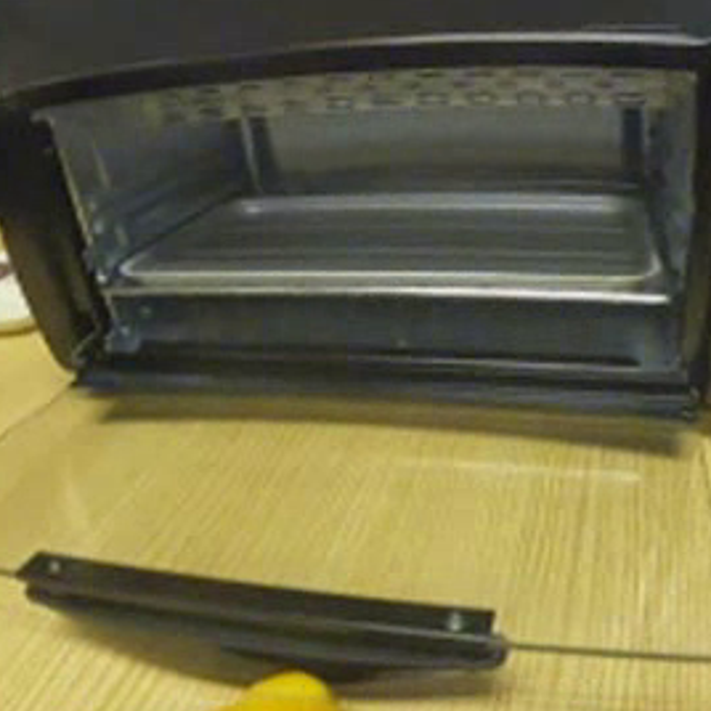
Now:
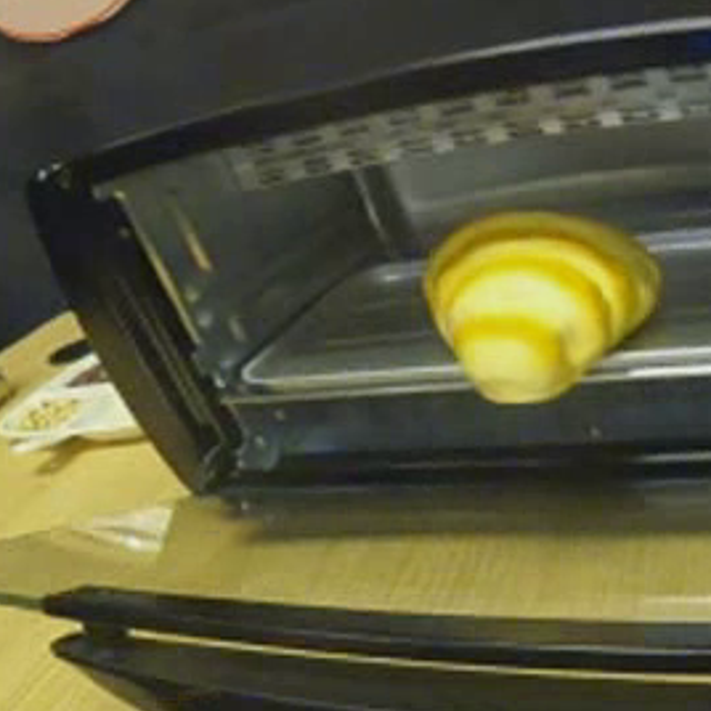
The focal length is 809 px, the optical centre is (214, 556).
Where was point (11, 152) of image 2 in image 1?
out of view
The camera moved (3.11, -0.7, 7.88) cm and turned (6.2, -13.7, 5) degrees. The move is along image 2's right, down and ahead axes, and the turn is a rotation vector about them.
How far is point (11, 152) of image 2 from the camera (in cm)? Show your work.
Same point in image 1: out of view, so can't triangulate
Estimated depth ≈ 85.0 cm
